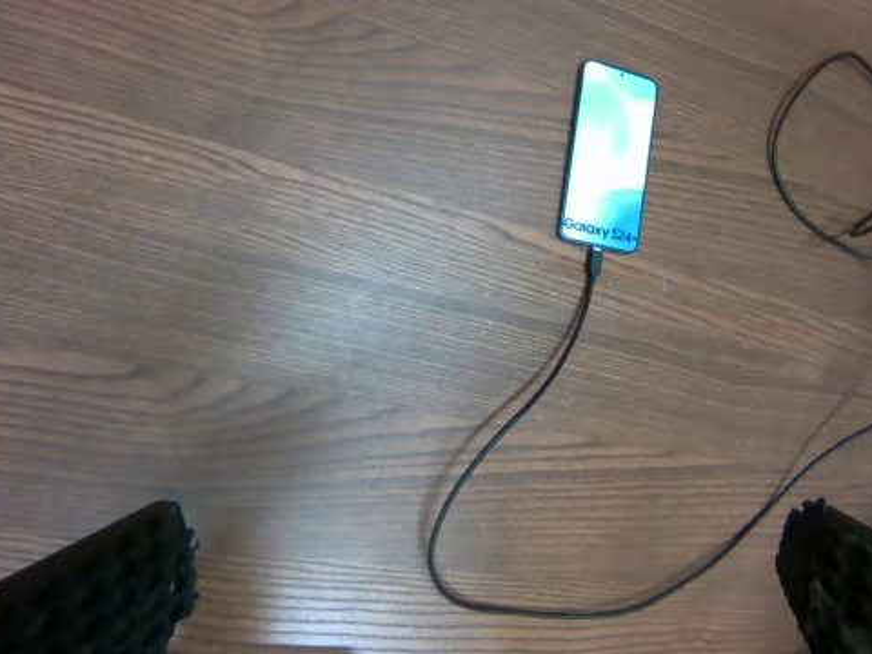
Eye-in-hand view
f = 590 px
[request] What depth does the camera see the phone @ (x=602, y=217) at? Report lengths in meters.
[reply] 0.499 meters.
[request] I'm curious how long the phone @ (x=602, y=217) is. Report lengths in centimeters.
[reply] 15.2 centimeters.
